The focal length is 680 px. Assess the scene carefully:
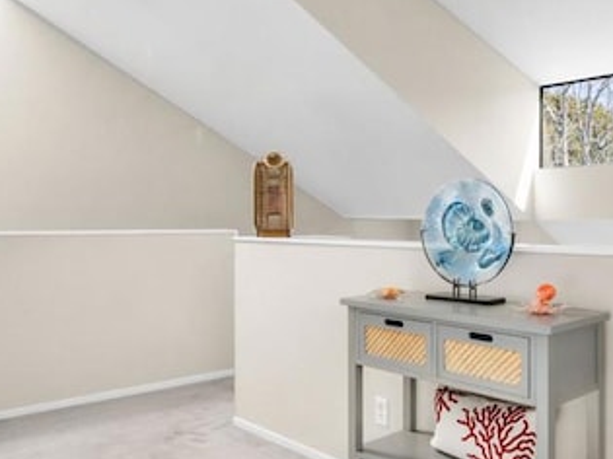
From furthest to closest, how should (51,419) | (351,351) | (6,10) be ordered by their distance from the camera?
(6,10)
(51,419)
(351,351)

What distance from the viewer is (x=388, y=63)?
389cm

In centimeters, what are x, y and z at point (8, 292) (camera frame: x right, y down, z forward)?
(-174, 38, 425)

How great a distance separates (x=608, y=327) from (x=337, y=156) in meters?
3.48

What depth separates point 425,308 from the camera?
2220 millimetres

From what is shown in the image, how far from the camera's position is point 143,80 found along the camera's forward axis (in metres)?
5.53

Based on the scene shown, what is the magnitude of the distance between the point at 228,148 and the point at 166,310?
5.81 ft

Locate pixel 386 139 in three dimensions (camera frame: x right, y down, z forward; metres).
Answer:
(0.56, -0.62, 4.63)

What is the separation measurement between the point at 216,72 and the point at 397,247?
2.54 meters

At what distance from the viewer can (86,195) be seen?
17.7 feet

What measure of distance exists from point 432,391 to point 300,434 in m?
0.93

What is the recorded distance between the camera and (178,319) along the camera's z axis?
4.81 meters

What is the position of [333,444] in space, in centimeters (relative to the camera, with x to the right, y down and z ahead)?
(13, 99, 313)

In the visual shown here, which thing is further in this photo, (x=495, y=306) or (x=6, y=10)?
(x=6, y=10)

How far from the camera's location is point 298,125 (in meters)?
5.10

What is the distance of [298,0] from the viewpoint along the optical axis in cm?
358

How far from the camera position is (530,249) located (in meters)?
2.27

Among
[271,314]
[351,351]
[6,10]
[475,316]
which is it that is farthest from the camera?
[6,10]

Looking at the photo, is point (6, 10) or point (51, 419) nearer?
point (51, 419)

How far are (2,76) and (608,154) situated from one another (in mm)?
4258

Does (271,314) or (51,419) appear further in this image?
(51,419)

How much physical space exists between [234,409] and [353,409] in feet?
5.62

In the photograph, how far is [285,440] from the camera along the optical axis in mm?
3423
